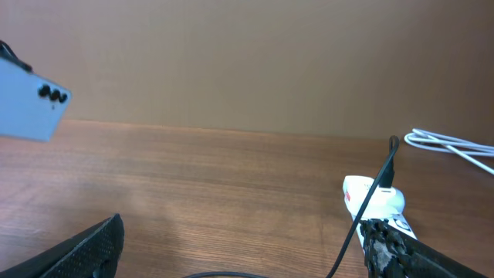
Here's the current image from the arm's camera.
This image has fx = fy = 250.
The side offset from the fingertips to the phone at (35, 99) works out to 22.5cm left.
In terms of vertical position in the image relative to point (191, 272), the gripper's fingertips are further up.
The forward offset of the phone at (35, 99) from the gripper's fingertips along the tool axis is 18.4cm.
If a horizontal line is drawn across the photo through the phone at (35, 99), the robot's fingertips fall below it.
